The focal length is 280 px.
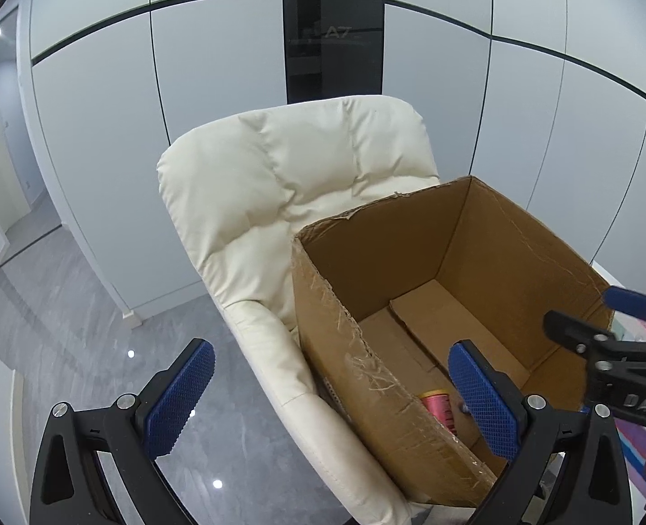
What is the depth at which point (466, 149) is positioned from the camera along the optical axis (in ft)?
4.27

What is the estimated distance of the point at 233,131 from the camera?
352mm

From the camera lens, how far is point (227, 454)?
61.3 cm

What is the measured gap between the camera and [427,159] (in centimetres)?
49.7

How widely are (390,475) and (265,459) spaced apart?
0.56 m

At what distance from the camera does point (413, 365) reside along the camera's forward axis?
0.37 m

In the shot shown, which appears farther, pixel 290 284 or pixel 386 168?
pixel 386 168

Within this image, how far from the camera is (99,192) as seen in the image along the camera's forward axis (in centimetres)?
60.2

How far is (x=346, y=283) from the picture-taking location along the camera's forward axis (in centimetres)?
33.5

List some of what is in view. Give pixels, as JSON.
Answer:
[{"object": "spool", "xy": [437, 409]}]

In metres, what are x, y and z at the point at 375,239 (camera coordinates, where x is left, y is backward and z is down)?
(-0.059, -0.313, -0.026)

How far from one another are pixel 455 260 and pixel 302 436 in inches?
14.51

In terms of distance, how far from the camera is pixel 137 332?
89.8cm

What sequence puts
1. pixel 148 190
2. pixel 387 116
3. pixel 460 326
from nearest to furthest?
pixel 460 326 → pixel 387 116 → pixel 148 190

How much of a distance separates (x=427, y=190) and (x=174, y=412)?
32.8cm

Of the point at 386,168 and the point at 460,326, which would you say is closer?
the point at 460,326

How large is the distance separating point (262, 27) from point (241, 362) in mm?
1025

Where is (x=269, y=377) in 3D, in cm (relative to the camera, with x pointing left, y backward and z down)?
(5.5, -25.9, 11.5)
